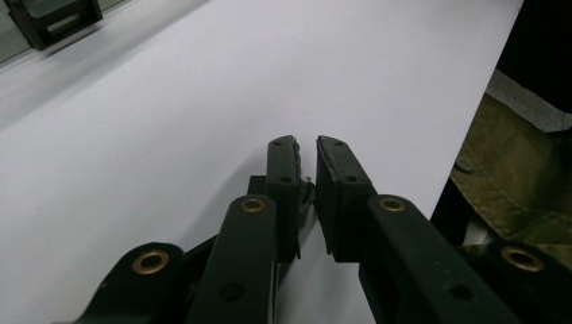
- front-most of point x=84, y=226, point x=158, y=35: point x=84, y=226
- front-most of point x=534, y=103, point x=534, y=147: point x=534, y=147
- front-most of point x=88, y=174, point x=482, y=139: point x=88, y=174
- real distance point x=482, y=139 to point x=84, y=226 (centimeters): 25.5
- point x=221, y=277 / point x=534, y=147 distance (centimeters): 27.5
